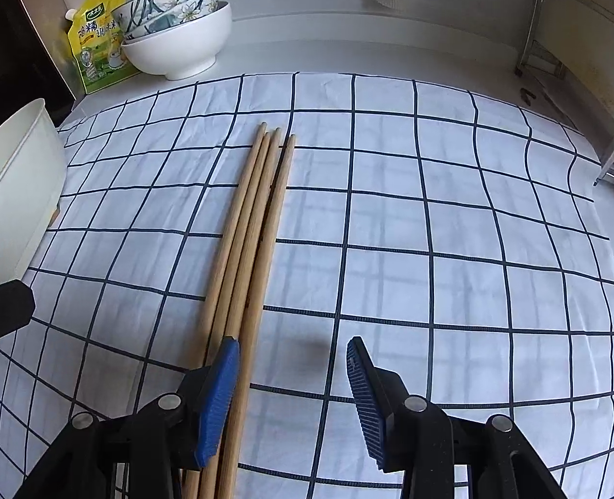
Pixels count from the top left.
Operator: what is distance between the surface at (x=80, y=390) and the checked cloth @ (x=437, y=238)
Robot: About 0.225 m.
